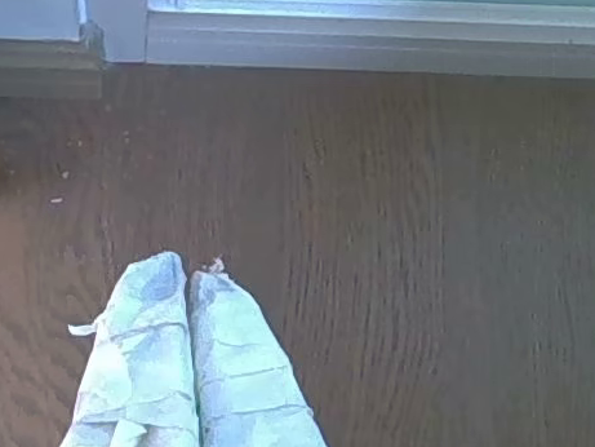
distance between pixel (564, 349) and pixel (34, 385) (inches):
16.4
which farther pixel (34, 385) vs pixel (494, 271):
pixel (494, 271)
depth to pixel (484, 40) (inches):
28.2
depth reading for pixel (564, 349) (inches):
28.2
